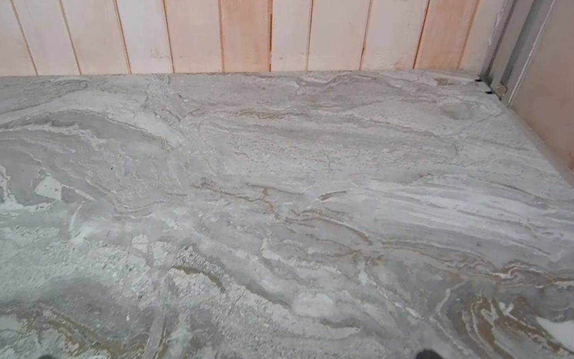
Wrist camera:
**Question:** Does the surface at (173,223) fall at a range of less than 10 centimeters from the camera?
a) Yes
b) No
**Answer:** b) No

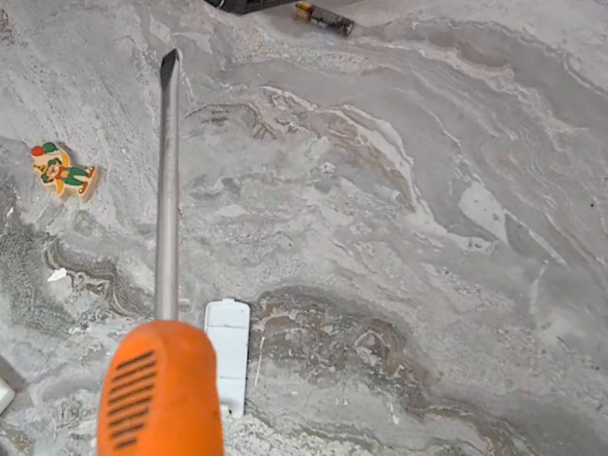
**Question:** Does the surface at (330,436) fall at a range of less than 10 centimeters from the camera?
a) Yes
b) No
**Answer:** b) No

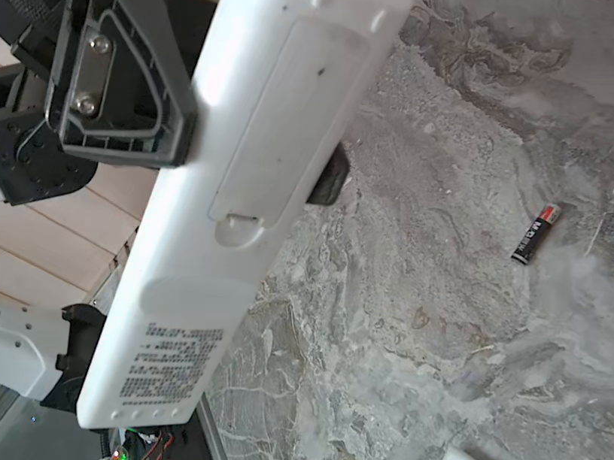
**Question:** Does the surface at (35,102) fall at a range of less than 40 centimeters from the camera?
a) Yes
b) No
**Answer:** a) Yes

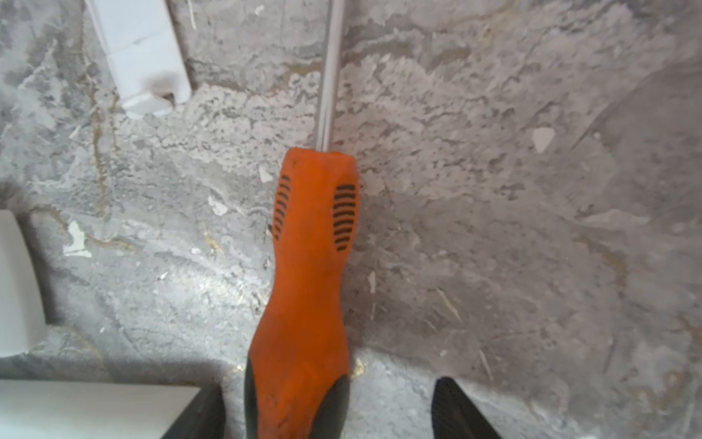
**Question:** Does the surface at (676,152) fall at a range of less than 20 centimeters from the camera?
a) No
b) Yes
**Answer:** b) Yes

